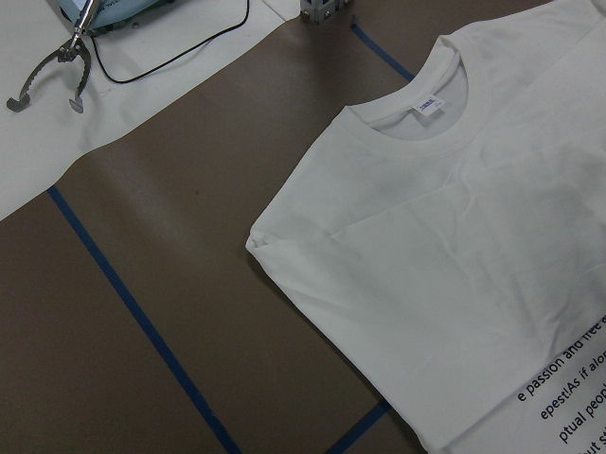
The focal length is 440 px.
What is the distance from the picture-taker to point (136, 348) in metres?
0.422

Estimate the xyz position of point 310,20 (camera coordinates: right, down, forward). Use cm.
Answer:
(0.8, -26.1, 54.8)

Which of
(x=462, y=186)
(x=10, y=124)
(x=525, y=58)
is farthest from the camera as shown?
(x=10, y=124)

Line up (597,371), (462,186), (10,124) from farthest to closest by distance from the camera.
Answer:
1. (10,124)
2. (462,186)
3. (597,371)

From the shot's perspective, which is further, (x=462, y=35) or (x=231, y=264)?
(x=462, y=35)

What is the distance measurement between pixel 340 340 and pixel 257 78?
319 millimetres

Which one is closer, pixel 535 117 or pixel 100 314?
pixel 100 314

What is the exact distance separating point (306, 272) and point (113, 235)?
20.8 centimetres

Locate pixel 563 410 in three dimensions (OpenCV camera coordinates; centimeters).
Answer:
(22.6, 15.7, 38.0)

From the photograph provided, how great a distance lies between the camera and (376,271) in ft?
1.427

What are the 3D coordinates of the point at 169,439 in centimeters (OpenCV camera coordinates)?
(-11.9, 18.7, 39.2)

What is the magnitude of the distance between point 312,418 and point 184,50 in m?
0.570

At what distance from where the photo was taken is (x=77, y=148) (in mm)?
629

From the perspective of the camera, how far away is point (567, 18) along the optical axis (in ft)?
1.753

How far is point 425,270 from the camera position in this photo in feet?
1.414

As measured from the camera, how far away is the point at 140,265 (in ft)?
1.481

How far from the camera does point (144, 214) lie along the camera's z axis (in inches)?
18.56

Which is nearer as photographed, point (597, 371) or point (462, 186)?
point (597, 371)

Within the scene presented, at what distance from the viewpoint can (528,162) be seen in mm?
467

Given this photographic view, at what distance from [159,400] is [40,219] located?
237mm

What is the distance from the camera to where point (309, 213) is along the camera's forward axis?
462 mm

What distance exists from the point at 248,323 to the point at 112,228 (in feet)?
0.593

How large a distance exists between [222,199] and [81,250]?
0.510 ft
